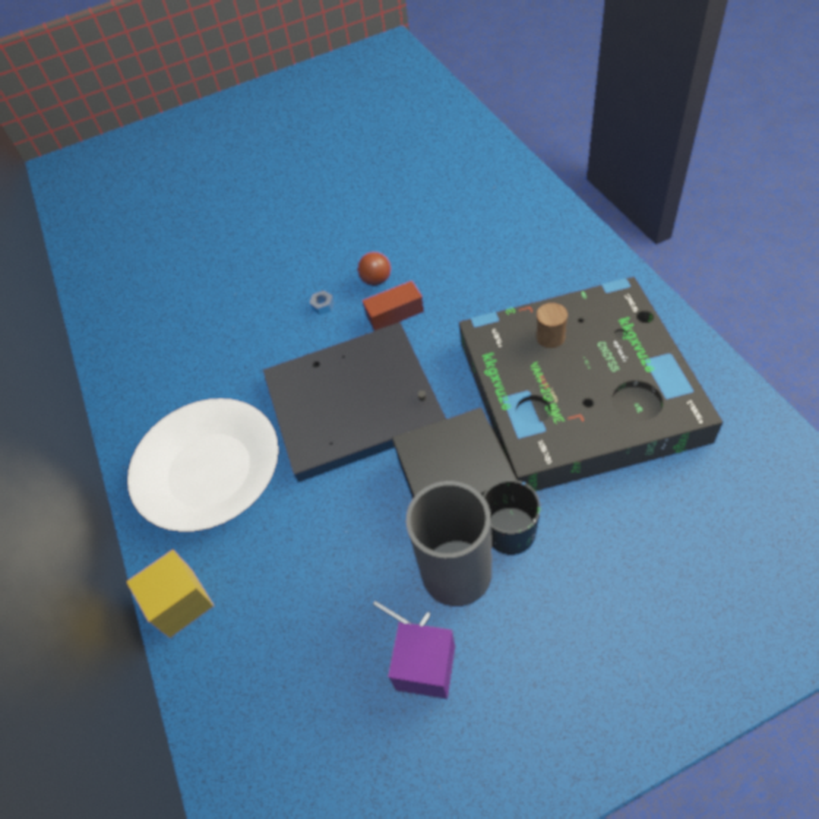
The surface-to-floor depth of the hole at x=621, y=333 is 0.5 cm.
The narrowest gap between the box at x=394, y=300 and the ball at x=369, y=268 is 2.8 cm.
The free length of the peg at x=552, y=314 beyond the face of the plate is 3.8 cm.
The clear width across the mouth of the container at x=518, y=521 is 5.2 cm.
